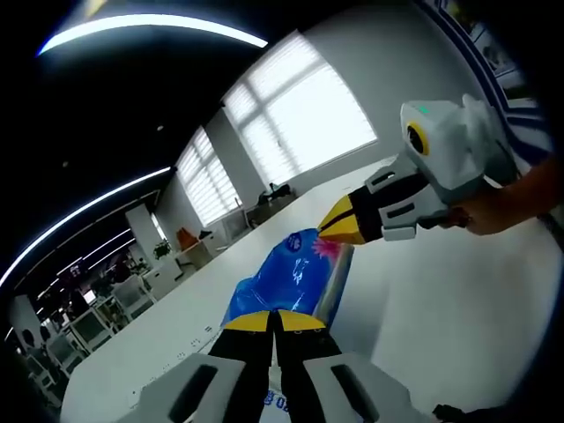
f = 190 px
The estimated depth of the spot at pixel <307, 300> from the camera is 13.2 cm.
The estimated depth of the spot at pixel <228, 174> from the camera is 311.0 cm.
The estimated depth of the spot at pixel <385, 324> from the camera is 15.8 cm.
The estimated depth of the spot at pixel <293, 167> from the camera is 242.8 cm.
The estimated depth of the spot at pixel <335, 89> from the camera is 166.6 cm.
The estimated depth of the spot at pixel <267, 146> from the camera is 251.6 cm.
